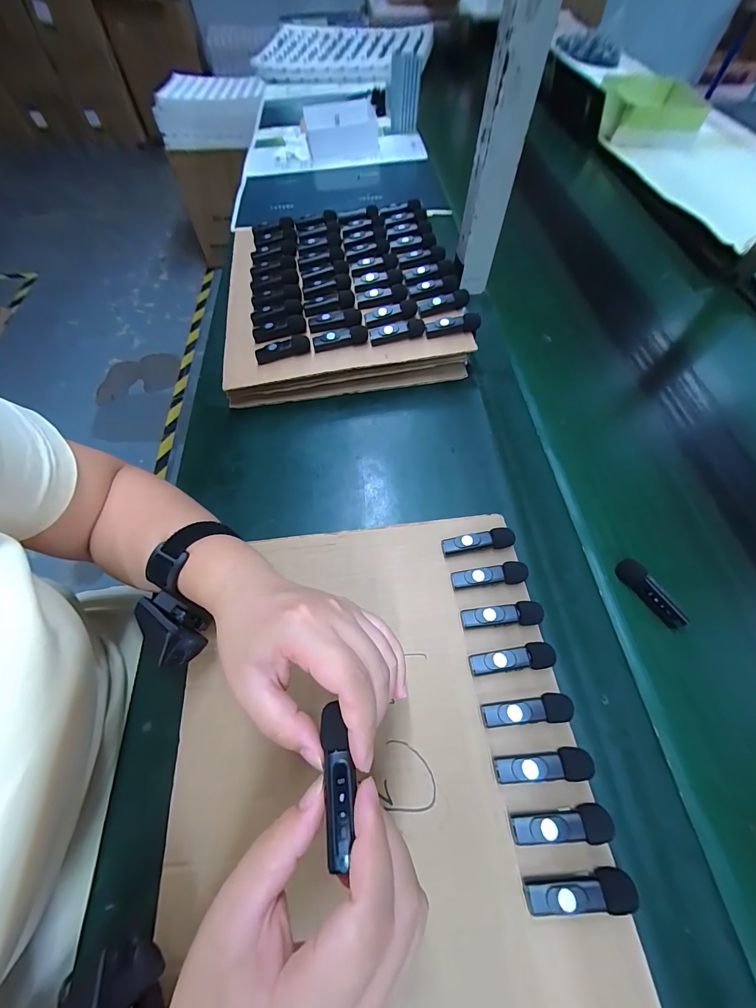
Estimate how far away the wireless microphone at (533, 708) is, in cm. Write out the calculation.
Edge pixels: (481, 712), (573, 706)
Physical span across the view ≈ 7.0 cm
Span in the image = √((573 - 481)² + (712 - 706)²) = 92 px
Focal length ≈ 350 px
Distance from the camera = focal length × physical span / span in the image = 350 × 7.0 / 92 = 26.6 cm
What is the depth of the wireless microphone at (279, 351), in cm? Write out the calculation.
Edge pixels: (255, 356), (309, 342)
Physical span across the view ≈ 6.6 cm
Span in the image = √((309 - 255)² + (356 - 342)²) = 56 px
Distance from the camera = focal length × physical span / span in the image = 350 × 6.6 / 56 = 41.2 cm
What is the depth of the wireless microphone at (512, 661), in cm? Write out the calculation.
Edge pixels: (469, 664), (555, 653)
Physical span across the view ≈ 6.9 cm
Span in the image = √((555 - 469)² + (664 - 653)²) = 87 px
Distance from the camera = focal length × physical span / span in the image = 350 × 6.9 / 87 = 27.8 cm
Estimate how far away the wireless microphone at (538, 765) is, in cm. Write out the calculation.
Edge pixels: (493, 767), (593, 763)
Physical span across the view ≈ 7.0 cm
Span in the image = √((593 - 493)² + (767 - 763)²) = 100 px
Distance from the camera = focal length × physical span / span in the image = 350 × 7.0 / 100 = 24.5 cm
